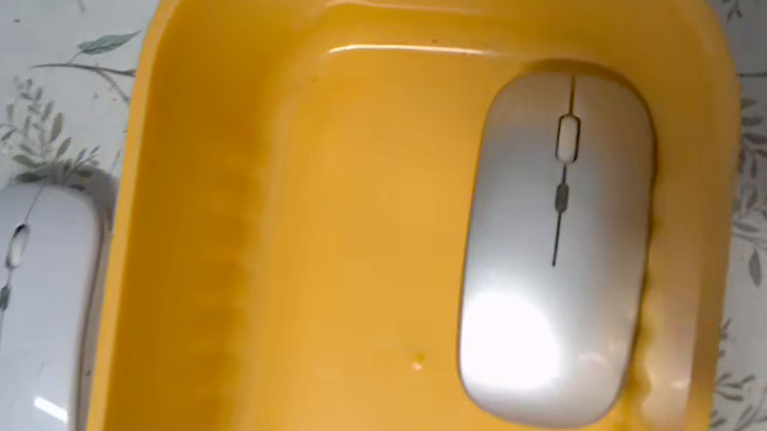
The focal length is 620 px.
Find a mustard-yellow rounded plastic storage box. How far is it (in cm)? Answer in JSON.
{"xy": [168, 292], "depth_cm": 19.4}
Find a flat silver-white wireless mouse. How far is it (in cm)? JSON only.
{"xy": [558, 245], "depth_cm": 19.2}
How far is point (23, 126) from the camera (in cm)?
27.1
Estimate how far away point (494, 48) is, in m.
0.220
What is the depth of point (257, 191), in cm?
22.9
